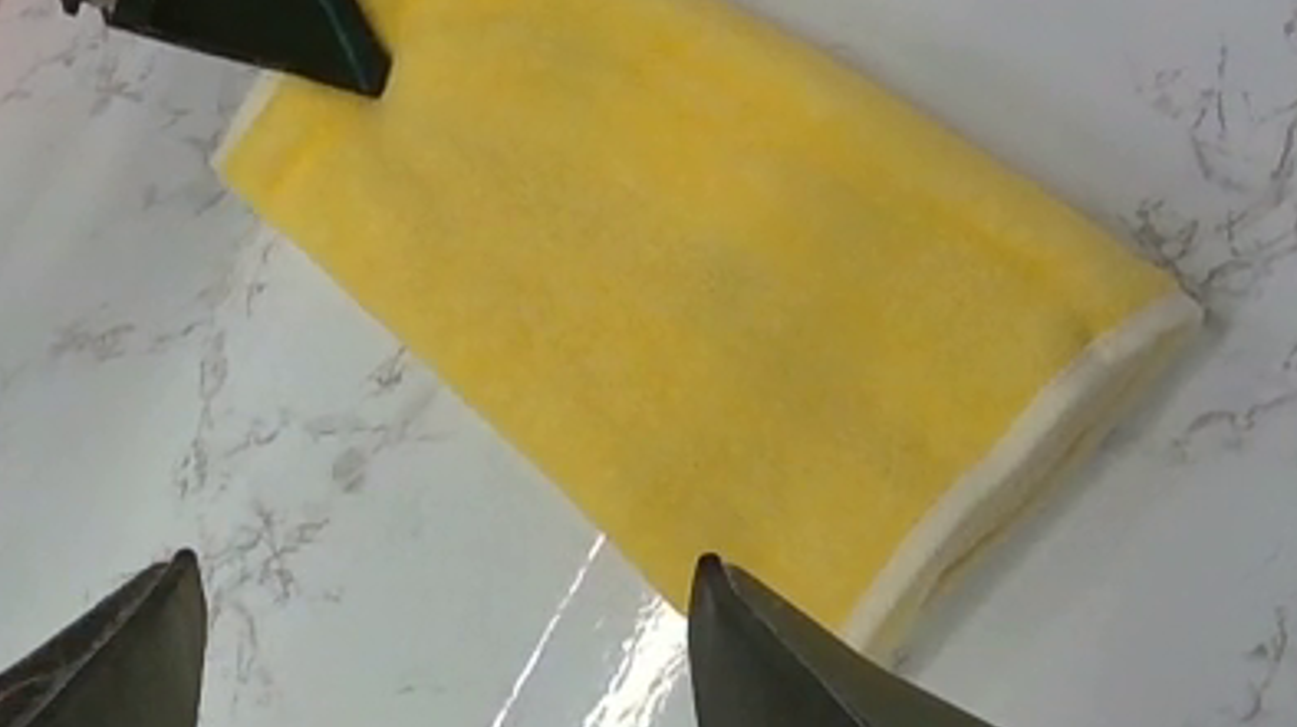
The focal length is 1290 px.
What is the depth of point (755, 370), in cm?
31.0
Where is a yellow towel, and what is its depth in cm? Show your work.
Position in the image: (781, 327)
Opposite edges: (548, 471), (822, 53)
Size in pixels = √((822 - 548)² + (471 - 53)²) = 500 px
True size ≈ 12.5 cm
Distance = focal length · true size / size in pixels = 1290 · 12.5 / 500 = 32.2 cm
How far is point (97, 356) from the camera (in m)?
0.45
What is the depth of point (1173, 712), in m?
0.27
